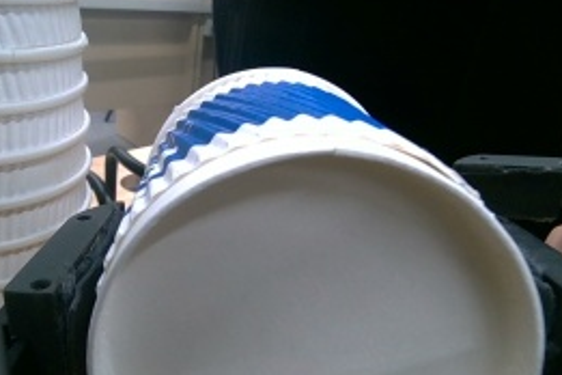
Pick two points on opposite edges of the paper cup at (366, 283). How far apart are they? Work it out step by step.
True size ≈ 6.3 cm
Edges: (102, 283), (532, 283)
Apparent size = 532 - 102 = 430 px
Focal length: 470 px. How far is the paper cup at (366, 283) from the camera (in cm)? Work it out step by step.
Distance = focal length · true size / apparent size = 470 · 6.3 / 430 = 6.9 cm
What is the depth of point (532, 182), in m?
0.179
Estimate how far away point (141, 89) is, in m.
1.808
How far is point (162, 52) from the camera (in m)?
1.797
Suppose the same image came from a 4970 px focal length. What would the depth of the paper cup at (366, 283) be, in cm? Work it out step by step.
Distance = focal length · true size / apparent size = 4970 · 6.3 / 430 = 72.8 cm
